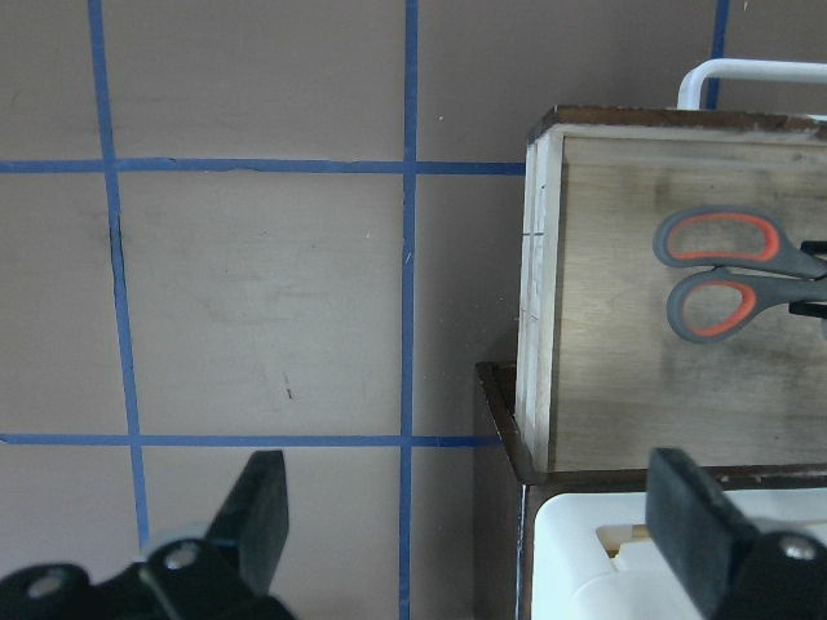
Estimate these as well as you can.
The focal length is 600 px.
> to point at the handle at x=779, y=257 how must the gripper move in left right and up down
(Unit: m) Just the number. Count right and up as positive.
(+0.210, +0.023)
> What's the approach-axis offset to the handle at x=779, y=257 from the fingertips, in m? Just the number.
0.240
